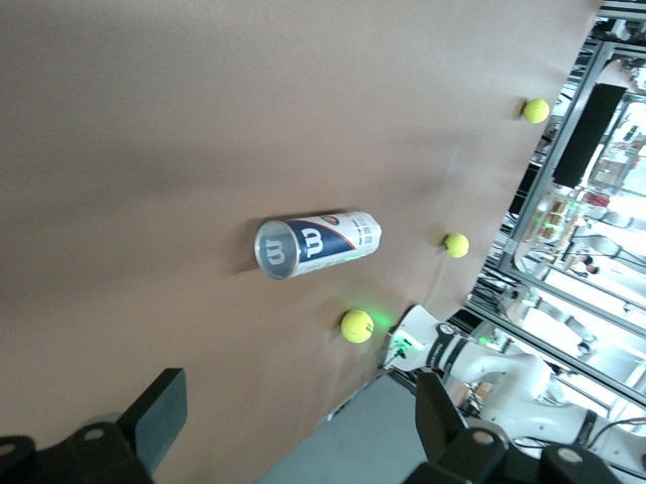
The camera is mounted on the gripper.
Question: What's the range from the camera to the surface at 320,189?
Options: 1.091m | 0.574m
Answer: 0.574m

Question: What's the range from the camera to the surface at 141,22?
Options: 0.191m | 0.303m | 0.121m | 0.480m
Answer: 0.303m

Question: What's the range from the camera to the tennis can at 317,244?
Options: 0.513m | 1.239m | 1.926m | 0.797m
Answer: 0.513m

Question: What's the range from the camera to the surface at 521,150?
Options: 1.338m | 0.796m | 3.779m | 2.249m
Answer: 1.338m

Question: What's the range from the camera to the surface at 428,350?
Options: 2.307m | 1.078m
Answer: 1.078m

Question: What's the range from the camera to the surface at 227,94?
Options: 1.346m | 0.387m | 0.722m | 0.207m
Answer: 0.387m

